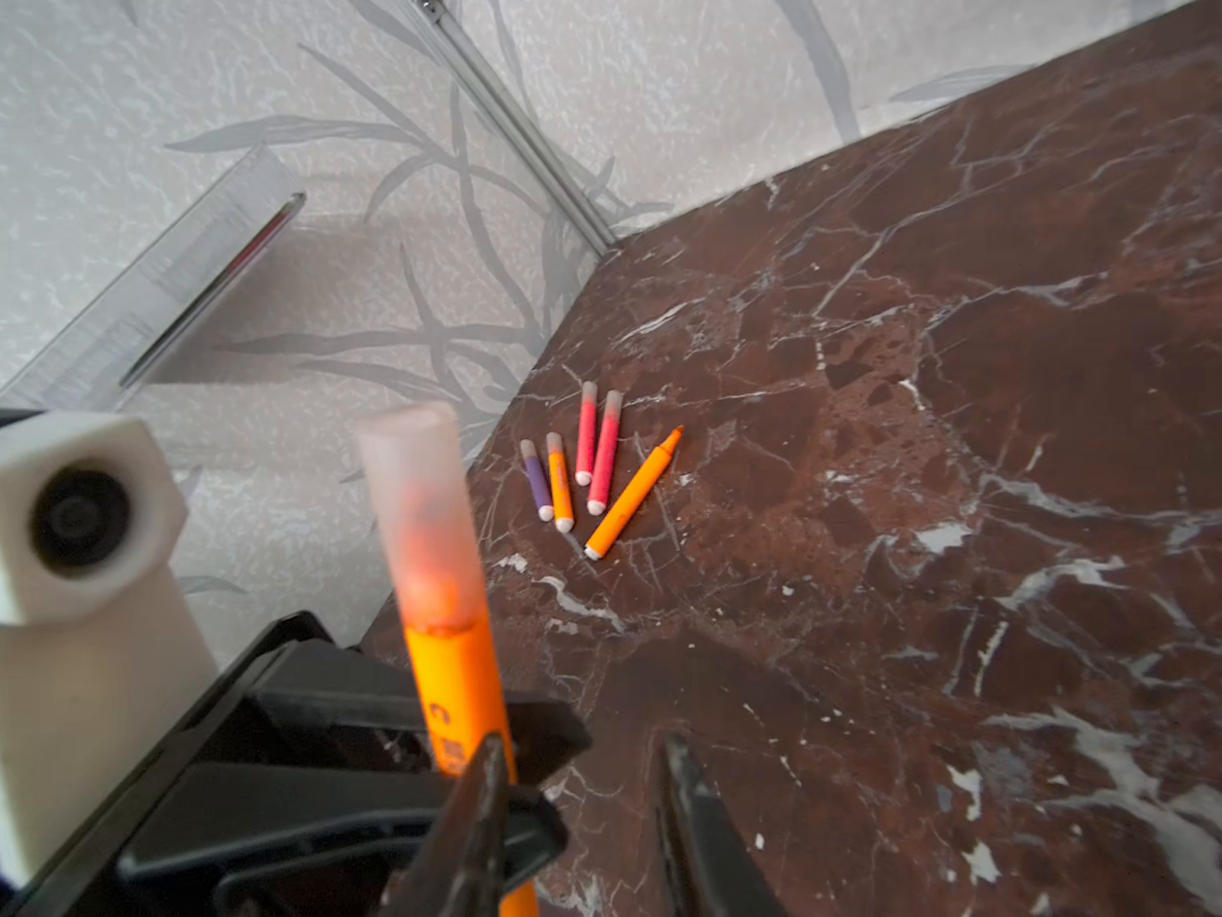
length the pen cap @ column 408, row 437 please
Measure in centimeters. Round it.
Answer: In the real world, the longest dimension of the pen cap @ column 408, row 437 is about 4 centimetres.
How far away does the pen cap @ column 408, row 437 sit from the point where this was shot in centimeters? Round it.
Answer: Along the camera's viewing axis, the pen cap @ column 408, row 437 is 8 centimetres out.
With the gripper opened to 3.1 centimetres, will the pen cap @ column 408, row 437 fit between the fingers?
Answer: Yes.
